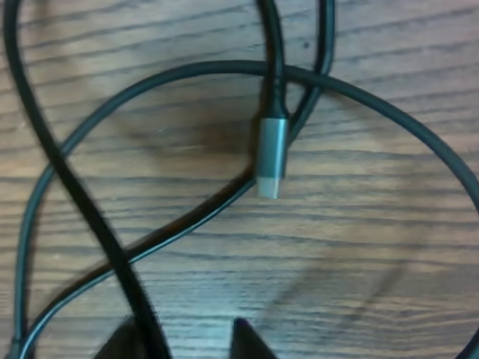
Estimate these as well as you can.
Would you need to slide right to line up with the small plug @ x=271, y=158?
yes
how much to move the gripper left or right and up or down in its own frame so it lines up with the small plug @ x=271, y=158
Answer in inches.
1.1 inches right, 1.2 inches up
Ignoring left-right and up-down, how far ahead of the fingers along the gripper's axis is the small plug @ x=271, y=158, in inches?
2.2 inches
